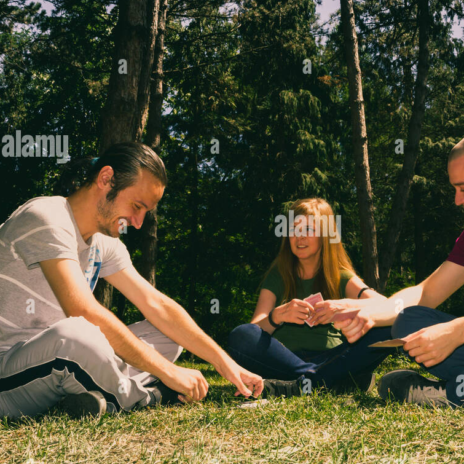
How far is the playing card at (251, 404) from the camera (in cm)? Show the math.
Edge pixels: (238, 407), (269, 401)
Physical span: about 19.3 cm
Span in pixels = sqrt((269 - 238)^2 + (407 - 401)^2) = 32 px
Focal length: about 570 px
Depth = focal length * physical span / span in pixels = 570 * 19.3 / 32 = 343.8 cm
